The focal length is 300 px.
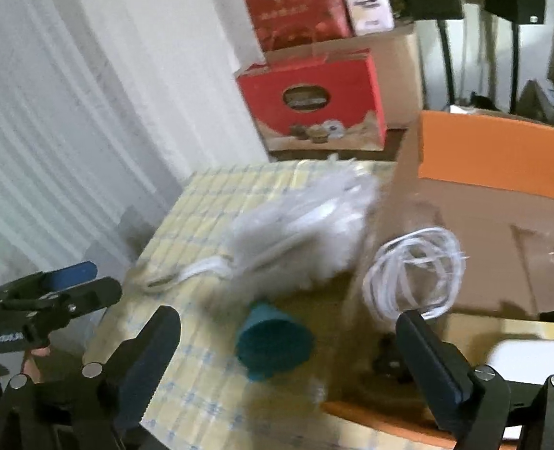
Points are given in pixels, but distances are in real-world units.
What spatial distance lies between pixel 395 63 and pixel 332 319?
57.9cm

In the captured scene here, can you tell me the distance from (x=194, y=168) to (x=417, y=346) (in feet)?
1.679

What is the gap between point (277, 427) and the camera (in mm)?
205

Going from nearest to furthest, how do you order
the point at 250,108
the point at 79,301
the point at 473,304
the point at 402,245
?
1. the point at 79,301
2. the point at 402,245
3. the point at 473,304
4. the point at 250,108

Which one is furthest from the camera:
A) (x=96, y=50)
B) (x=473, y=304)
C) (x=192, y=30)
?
(x=192, y=30)

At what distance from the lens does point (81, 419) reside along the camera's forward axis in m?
0.047

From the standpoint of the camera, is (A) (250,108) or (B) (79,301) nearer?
(B) (79,301)

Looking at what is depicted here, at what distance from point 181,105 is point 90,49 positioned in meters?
0.199

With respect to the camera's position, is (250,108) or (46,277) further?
(250,108)

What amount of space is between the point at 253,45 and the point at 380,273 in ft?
2.185

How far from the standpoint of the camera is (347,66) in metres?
0.530

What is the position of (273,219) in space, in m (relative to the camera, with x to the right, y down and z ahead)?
(-0.003, -0.006, 0.288)

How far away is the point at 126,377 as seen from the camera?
6.5cm

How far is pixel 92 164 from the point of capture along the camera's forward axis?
0.465 metres

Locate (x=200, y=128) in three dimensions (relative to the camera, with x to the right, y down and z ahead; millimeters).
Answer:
(-145, -181, 526)

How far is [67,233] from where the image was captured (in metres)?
0.488

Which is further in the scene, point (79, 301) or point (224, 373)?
point (224, 373)

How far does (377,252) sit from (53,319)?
0.699 ft

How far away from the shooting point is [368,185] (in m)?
0.243

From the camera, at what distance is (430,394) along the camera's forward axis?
7.1 centimetres

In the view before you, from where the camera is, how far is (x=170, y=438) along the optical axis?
21.6cm

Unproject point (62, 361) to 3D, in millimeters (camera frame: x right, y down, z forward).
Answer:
(-463, 290, 461)

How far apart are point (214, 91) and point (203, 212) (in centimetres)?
26.4
